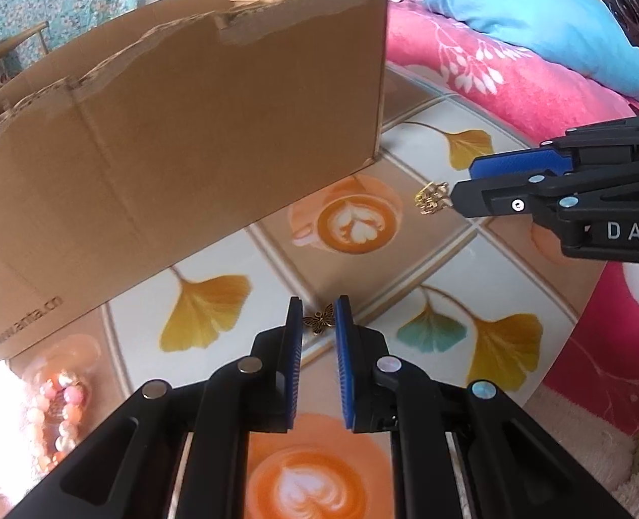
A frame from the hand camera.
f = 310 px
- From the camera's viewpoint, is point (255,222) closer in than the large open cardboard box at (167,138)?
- no
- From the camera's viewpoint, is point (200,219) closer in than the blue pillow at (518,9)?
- yes
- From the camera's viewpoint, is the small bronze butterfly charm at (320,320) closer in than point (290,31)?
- no
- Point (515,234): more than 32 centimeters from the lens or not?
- no
